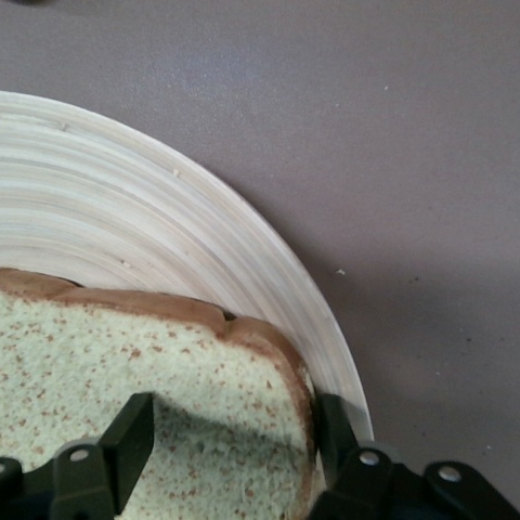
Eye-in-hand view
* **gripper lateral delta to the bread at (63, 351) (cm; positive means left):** 6.6
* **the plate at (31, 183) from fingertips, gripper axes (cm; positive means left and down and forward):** [7.6, -8.9, 0.3]
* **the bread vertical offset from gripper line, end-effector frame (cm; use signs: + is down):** -2.6
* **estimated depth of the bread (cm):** 15.8
